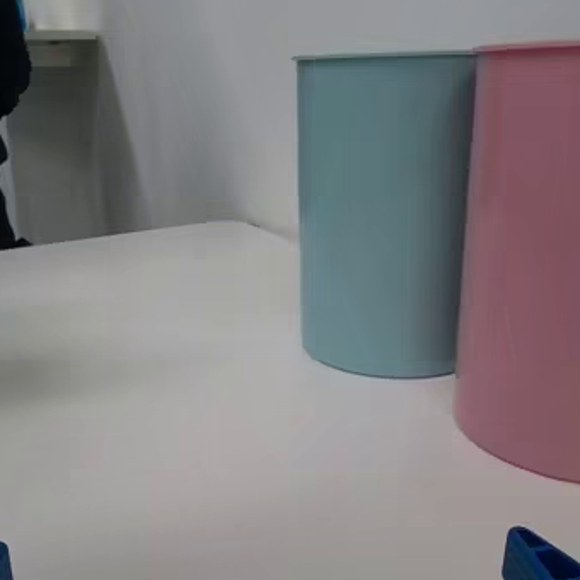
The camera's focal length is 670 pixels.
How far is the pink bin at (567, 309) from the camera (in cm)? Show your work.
True span ≈ 21.9 cm
Opposite edges: (562, 45), (562, 478)
Apparent span = 478 - 45 = 433 px
Depth = focal length * true span / apparent span = 670 * 21.9 / 433 = 33.9 cm
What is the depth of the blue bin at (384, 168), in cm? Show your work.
True span ≈ 21.5 cm
Opposite edges: (387, 55), (387, 376)
Apparent span = 376 - 55 = 321 px
Depth = focal length * true span / apparent span = 670 * 21.5 / 321 = 44.9 cm
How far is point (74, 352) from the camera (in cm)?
56.3
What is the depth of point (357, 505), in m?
0.35
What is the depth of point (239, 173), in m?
1.02
